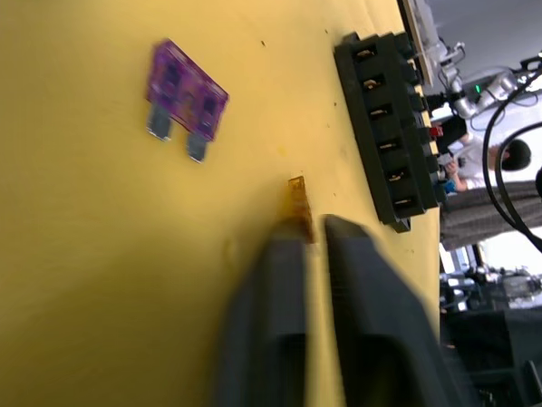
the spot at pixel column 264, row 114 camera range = 11.0 cm
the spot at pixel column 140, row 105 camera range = 7.1 cm
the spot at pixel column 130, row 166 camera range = 6.6 cm
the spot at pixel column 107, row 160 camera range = 6.2 cm
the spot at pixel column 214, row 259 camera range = 7.9 cm
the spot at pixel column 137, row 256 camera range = 6.4 cm
